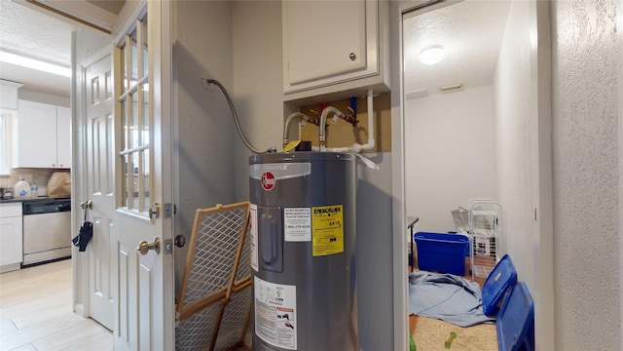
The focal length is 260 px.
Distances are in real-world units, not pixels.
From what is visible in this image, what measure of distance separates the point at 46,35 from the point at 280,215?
3.14 metres

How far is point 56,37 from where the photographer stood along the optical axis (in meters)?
2.46

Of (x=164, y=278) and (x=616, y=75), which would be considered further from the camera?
(x=164, y=278)

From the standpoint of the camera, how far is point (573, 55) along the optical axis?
77cm

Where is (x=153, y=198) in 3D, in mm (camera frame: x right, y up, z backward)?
(-692, -100, -1120)

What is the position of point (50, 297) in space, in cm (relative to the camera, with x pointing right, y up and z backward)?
(-262, -122, -256)

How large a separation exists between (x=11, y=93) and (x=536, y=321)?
5.73m

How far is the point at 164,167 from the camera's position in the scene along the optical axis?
1.07 metres

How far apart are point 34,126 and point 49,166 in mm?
593

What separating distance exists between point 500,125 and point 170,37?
3.37m

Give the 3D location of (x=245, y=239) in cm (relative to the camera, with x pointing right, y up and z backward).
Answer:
(-42, -41, -163)

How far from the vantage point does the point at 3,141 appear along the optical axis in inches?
143

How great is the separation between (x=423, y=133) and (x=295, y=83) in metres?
3.64

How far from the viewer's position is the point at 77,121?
7.60 feet

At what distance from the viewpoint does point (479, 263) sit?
127 inches

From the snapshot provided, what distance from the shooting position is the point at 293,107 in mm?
1551

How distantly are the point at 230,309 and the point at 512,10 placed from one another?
117 inches

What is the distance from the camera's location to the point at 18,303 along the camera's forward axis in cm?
244

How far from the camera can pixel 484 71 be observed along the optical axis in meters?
3.32

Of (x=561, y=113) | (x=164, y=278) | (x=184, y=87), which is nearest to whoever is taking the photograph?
(x=561, y=113)

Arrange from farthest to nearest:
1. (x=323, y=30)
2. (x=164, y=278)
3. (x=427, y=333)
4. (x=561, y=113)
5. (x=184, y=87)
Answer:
(x=427, y=333) → (x=184, y=87) → (x=323, y=30) → (x=164, y=278) → (x=561, y=113)

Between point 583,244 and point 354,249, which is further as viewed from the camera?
point 354,249

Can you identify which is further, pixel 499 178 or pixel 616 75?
pixel 499 178
